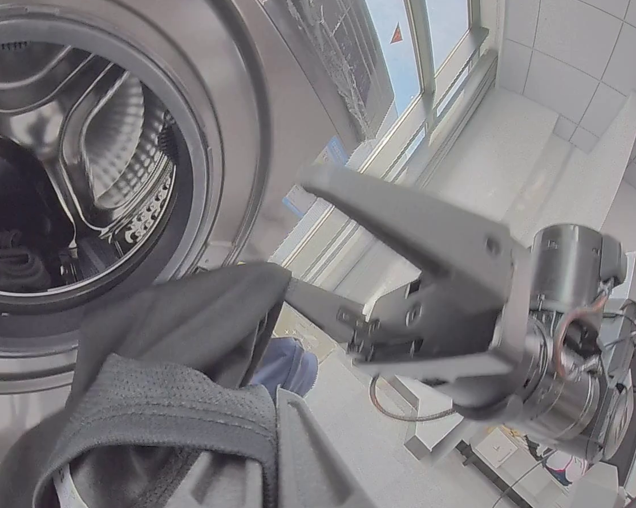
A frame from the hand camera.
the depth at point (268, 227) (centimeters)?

37.5 centimeters

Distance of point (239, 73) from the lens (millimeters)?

220 millimeters

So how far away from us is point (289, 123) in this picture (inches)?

11.5 inches

